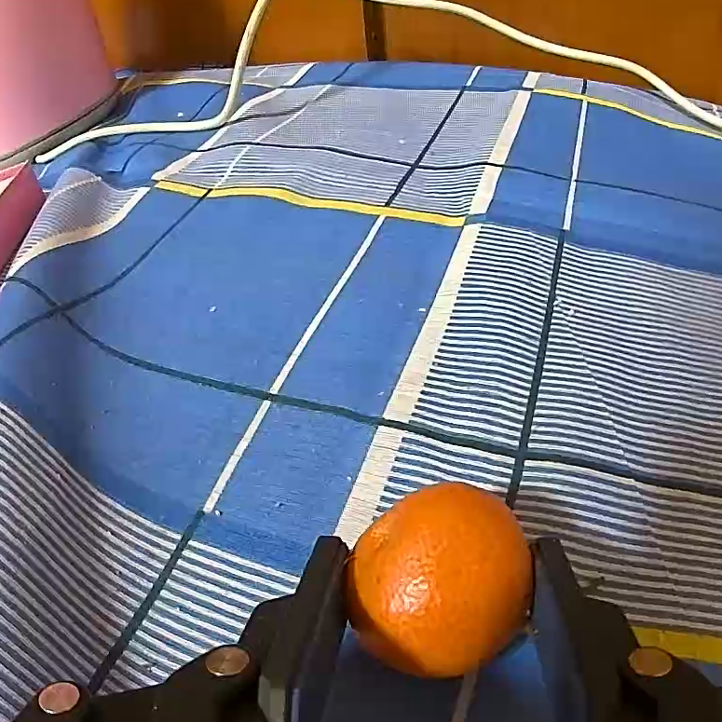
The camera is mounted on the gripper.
(1) dist the orange at 441,571 to the pink electric kettle at 37,41?
Solution: Straight line: 17 inches.
(2) What's the z-distance of the orange at 441,571 from the camera?
Solution: Estimated at 4 inches.
